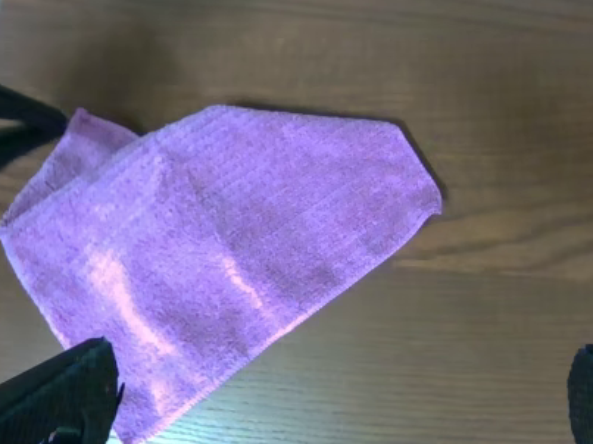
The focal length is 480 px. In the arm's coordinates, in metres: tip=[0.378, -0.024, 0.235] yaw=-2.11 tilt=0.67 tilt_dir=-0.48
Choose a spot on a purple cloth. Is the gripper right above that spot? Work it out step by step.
Purple cloth: pixel (187, 233)
Where the gripper would land: (356, 339)
Offset right in the image ≈ -0.114 m
Offset up in the image ≈ 0.070 m
Image right, in the arm's axes = (cos(yaw), sin(yaw)) = (cos(-2.11), sin(-2.11)) = (-0.513, -0.858)
Image up, in the arm's axes = (-sin(yaw), cos(yaw)) = (0.858, -0.513)
Move = offset right × image right + offset up × image up = -0.114 × (-0.513, -0.858) + 0.070 × (0.858, -0.513) = (0.119, 0.062) m
New position = tip + move = (0.378, -0.024) + (0.119, 0.062) = (0.497, 0.038) m
Distance to move = √(0.119² + 0.062²) = 0.134 m
Lined up (within 0.02 m)? 0.134 ≥ 0.02, so no
